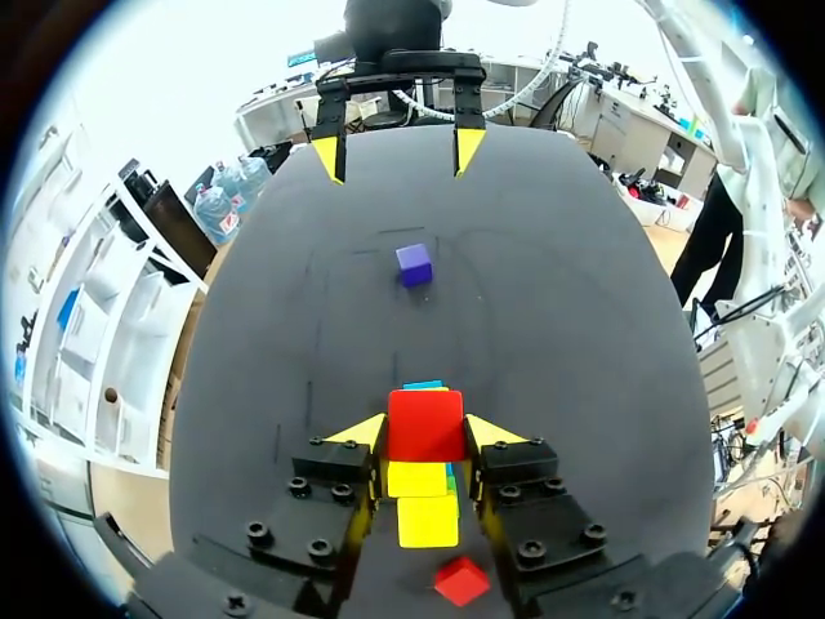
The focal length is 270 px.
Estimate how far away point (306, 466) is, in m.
0.064
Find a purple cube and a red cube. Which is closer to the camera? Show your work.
Purple cube: pixel (414, 258), depth: about 27.0 cm
Red cube: pixel (426, 419), depth: about 10.5 cm
Depths: 10.5 < 27.0
Closer: red cube
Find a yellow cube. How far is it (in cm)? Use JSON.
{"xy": [428, 519], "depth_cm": 11.0}
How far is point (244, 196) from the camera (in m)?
1.539
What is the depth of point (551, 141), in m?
0.463
